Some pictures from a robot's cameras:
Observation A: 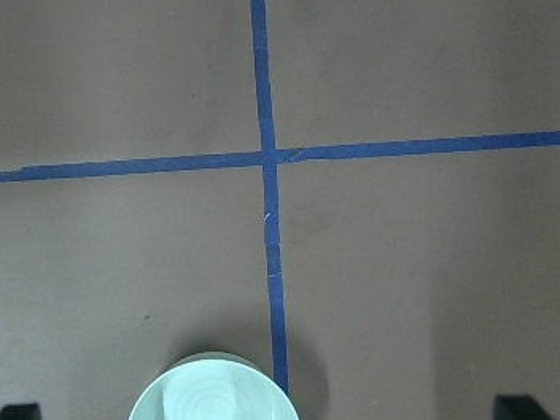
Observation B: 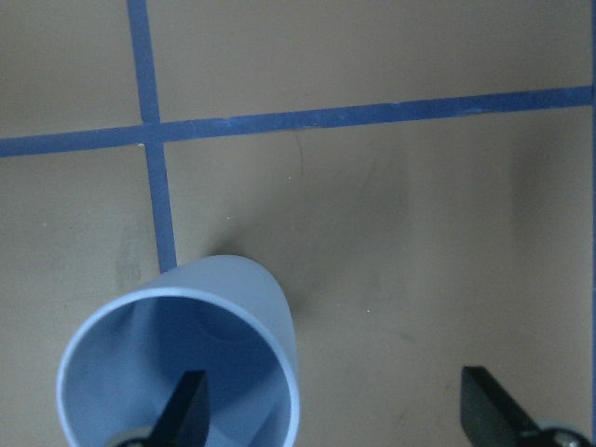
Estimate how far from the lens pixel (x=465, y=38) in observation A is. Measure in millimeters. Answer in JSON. {"value_mm": 517}
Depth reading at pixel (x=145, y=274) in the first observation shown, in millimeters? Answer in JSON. {"value_mm": 528}
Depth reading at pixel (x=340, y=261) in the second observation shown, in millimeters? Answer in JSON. {"value_mm": 235}
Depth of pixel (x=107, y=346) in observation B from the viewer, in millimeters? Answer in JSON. {"value_mm": 163}
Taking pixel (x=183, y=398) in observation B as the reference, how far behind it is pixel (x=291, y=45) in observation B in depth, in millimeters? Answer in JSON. {"value_mm": 94}
